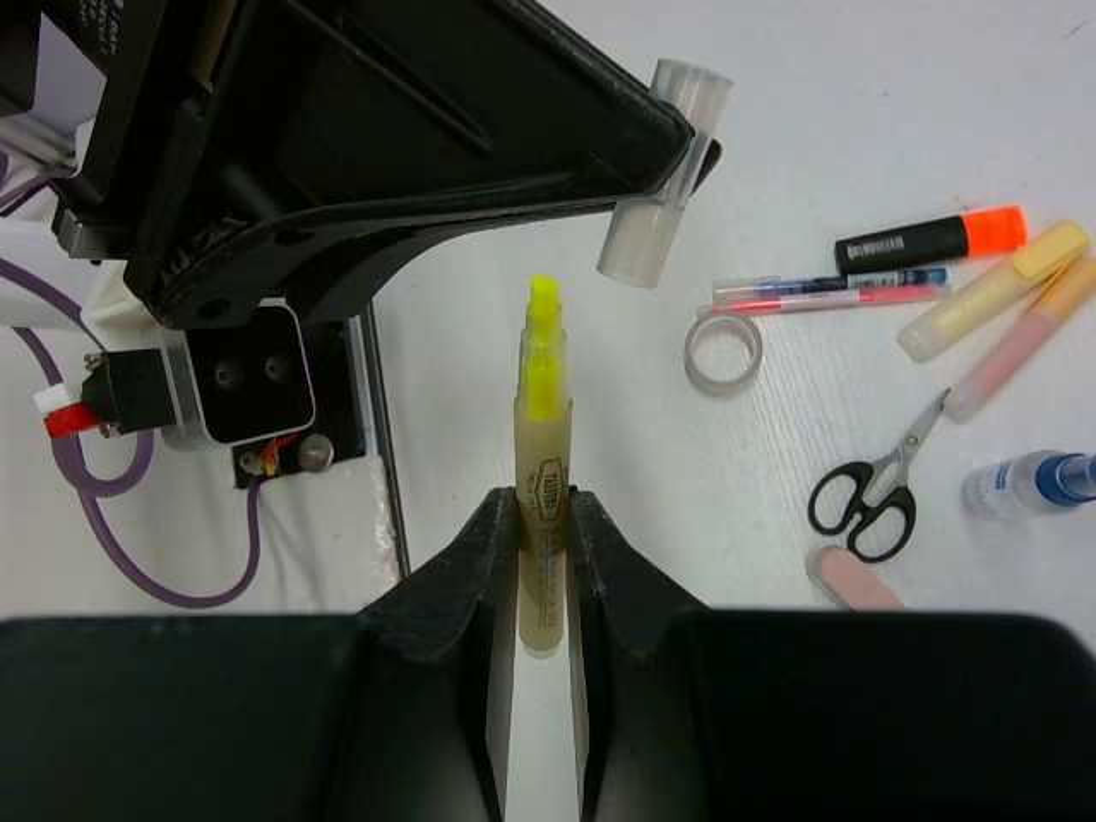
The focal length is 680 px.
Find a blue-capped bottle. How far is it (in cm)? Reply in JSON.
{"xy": [1036, 483], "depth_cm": 30.9}
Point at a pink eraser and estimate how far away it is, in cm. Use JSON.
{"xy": [834, 569], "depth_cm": 37.2}
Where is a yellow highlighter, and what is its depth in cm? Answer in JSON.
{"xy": [542, 406], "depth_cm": 11.9}
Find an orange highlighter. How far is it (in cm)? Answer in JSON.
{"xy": [1071, 286], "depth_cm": 38.4}
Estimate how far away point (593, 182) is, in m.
0.114
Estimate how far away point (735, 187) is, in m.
0.465
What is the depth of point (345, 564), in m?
0.490
